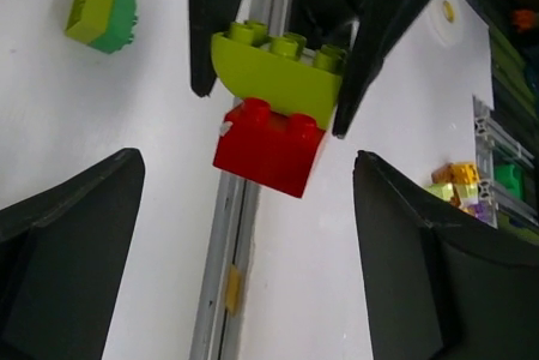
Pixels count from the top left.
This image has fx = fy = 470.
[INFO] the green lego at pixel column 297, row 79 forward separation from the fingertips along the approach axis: 1.1 in
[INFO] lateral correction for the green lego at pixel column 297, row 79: 0.7 in right
